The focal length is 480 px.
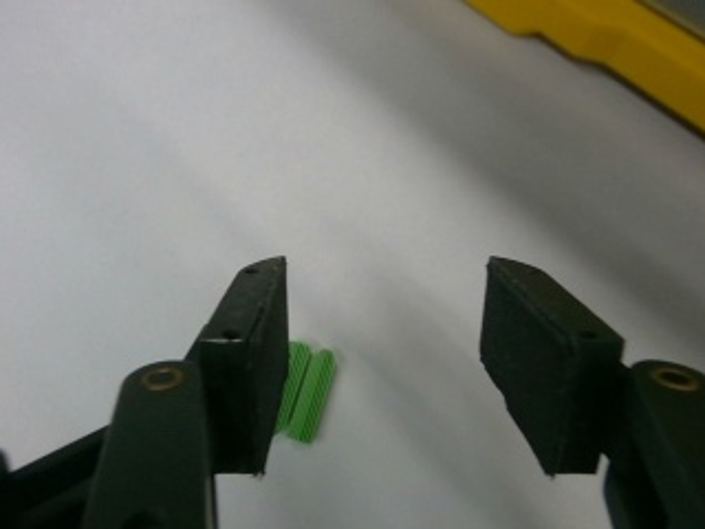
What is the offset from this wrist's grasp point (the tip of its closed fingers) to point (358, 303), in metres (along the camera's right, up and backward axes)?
(-0.005, -0.003, -0.030)

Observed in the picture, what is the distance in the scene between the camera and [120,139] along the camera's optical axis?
0.163 m

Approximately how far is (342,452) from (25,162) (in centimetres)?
14.3

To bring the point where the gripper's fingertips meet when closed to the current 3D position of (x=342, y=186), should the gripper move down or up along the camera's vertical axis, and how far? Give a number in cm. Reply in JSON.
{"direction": "up", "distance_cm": 3.4}

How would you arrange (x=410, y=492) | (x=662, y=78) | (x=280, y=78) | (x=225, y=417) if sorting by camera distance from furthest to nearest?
(x=280, y=78)
(x=662, y=78)
(x=410, y=492)
(x=225, y=417)

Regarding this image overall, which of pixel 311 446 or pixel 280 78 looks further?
pixel 280 78

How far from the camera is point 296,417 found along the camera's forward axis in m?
0.130

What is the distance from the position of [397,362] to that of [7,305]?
12.0 cm

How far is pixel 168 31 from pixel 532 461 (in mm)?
190

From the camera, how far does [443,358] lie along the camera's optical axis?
13.6 centimetres

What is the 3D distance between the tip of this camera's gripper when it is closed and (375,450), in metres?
0.044

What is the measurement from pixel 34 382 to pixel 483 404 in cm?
12.8

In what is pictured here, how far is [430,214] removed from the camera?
15.1 cm

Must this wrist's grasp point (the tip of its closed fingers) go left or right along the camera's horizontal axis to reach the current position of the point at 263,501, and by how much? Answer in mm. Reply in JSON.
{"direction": "left", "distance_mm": 30}

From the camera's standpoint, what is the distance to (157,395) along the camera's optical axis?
0.063 m

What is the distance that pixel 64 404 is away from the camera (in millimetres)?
133

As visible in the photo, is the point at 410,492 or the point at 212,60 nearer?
the point at 410,492

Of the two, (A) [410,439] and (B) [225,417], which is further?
(A) [410,439]

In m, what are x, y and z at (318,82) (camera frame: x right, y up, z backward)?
(-0.012, 0.065, -0.170)

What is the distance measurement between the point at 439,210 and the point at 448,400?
0.058m

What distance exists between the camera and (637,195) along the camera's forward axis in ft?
0.499

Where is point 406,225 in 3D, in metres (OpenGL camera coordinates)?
(0.017, 0.012, -0.150)

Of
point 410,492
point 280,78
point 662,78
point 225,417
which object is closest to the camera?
point 225,417

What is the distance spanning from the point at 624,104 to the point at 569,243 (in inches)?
2.25

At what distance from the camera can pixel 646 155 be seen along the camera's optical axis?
0.515 ft

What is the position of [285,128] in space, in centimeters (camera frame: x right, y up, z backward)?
(-2.3, 4.6, -16.3)

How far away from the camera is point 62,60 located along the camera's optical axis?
0.175 m
